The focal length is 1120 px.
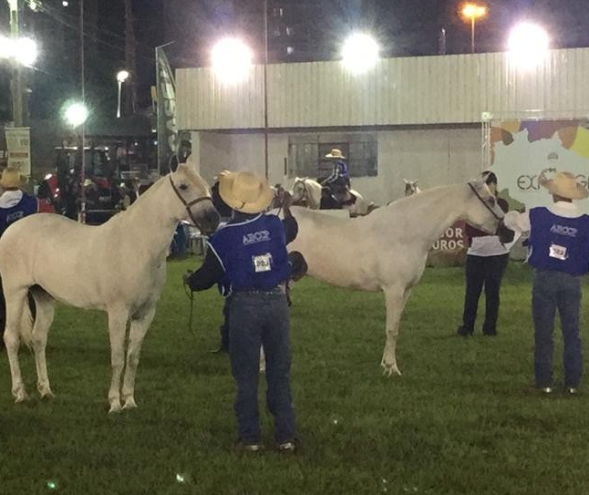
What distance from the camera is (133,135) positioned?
56326 millimetres

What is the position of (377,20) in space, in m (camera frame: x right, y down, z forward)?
(5.85, -16.08, 79.63)

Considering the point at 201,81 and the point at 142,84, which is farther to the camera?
the point at 142,84

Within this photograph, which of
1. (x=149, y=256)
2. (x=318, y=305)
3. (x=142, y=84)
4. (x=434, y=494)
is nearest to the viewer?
(x=434, y=494)

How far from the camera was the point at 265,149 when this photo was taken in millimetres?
30802

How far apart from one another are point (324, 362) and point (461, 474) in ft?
15.8

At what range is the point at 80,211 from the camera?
30403 mm

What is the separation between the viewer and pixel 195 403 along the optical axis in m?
9.72

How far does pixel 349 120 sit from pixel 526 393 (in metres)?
21.9

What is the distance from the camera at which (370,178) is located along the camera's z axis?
1252 inches

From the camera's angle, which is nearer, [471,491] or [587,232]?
[471,491]

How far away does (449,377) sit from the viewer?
10945mm

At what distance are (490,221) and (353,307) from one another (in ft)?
19.6

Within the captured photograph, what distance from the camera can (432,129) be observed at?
31.0 m

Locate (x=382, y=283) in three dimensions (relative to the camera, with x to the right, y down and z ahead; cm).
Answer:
(89, 37, 1136)

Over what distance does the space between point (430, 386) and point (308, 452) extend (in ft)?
9.70

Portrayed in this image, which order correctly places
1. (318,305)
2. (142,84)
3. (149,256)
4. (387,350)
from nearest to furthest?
(149,256) < (387,350) < (318,305) < (142,84)

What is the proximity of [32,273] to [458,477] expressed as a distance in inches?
175

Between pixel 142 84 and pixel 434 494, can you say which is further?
pixel 142 84

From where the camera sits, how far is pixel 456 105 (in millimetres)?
29971

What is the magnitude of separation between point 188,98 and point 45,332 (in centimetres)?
2368

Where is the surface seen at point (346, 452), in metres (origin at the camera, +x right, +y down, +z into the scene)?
(0.37, 1.44, 7.83)

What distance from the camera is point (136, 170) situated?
5138cm
